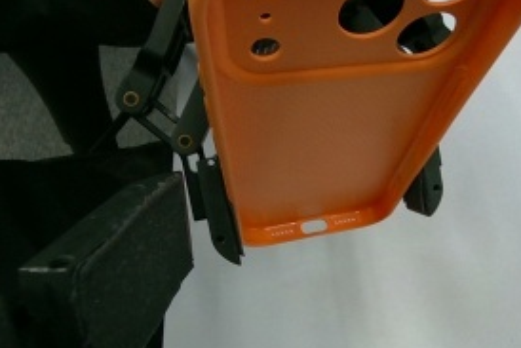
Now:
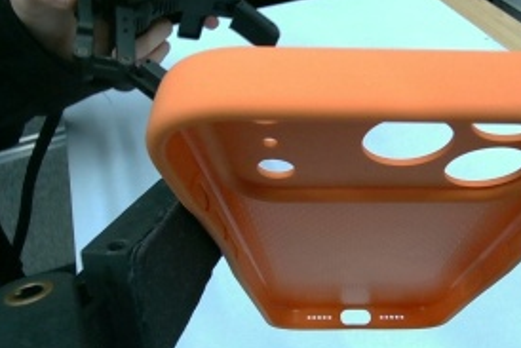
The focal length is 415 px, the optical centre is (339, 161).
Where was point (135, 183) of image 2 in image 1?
hidden
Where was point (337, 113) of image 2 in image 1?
moved
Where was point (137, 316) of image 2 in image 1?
on the gripper
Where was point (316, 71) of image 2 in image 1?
moved
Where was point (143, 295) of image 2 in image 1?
on the gripper
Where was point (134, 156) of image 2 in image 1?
hidden
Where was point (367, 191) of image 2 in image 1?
moved
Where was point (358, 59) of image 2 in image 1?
moved
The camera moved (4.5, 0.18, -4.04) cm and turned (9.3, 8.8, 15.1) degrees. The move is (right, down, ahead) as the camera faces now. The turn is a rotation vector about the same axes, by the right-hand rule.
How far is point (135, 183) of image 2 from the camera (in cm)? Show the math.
In image 1: hidden, so can't triangulate
Estimated depth ≈ 36.0 cm
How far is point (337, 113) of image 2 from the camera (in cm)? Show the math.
In image 1: it moved, so can't triangulate
Estimated depth ≈ 4.9 cm
